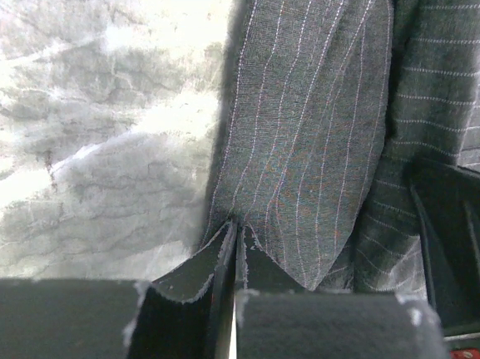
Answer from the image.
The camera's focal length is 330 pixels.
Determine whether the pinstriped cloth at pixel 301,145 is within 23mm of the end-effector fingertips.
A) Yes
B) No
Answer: B
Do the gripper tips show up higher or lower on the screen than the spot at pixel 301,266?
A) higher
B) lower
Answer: A
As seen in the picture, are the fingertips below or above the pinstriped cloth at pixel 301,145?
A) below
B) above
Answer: A
